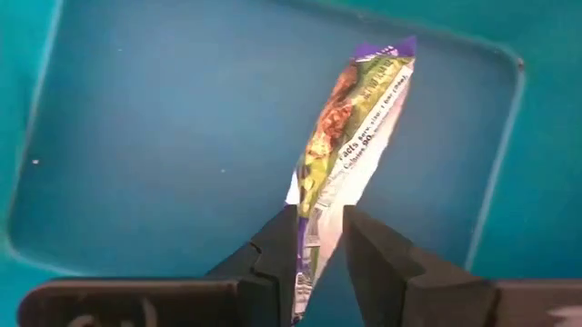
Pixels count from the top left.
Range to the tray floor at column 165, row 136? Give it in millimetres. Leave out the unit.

150

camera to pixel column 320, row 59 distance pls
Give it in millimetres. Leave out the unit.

147

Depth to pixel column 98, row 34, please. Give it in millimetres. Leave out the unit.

149

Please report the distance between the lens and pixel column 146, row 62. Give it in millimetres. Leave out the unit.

149

